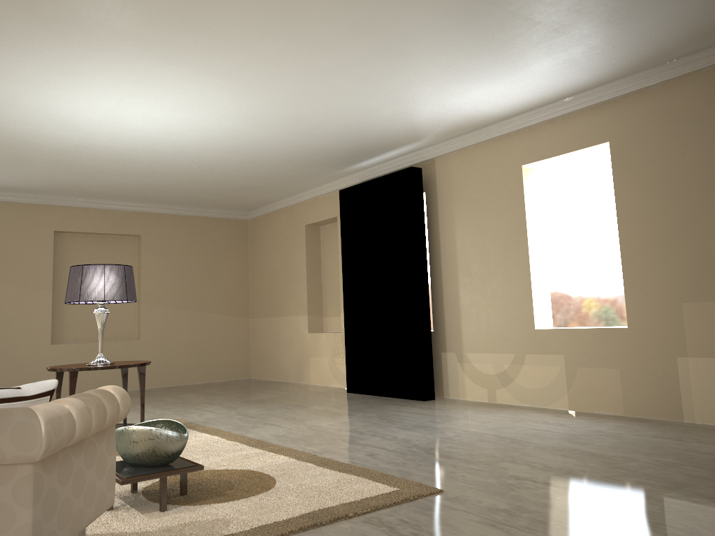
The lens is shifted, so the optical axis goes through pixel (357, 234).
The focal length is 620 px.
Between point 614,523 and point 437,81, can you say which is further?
point 437,81

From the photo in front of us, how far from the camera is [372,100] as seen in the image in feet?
15.2

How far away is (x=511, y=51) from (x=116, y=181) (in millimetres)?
4683

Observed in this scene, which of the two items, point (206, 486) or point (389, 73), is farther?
point (389, 73)

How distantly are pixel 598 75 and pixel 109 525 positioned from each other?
3.97 m

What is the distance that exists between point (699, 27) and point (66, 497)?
3.94 meters

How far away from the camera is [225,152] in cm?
586

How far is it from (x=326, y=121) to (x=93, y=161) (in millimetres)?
2480

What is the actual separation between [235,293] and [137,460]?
6142 millimetres

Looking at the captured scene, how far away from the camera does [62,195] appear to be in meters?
7.42

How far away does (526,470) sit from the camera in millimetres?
2924

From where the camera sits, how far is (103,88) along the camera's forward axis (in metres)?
4.21

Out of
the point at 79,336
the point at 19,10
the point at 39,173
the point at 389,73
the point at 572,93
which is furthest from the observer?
the point at 79,336

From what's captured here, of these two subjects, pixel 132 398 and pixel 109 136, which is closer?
pixel 109 136

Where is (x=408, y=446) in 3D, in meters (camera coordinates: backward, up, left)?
(-3.58, -1.23, -0.29)

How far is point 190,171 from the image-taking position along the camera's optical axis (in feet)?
21.4

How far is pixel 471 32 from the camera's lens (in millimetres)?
3596

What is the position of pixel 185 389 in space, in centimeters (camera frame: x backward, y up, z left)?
(-743, -186, 207)

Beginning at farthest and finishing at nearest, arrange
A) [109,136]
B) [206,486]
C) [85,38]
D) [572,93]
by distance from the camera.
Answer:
1. [109,136]
2. [572,93]
3. [85,38]
4. [206,486]

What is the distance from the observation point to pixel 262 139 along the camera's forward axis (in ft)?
18.0

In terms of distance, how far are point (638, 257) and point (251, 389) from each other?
4545 mm

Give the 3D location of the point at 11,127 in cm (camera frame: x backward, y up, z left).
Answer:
(-491, 85, 275)

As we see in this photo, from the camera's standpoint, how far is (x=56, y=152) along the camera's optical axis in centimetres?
564
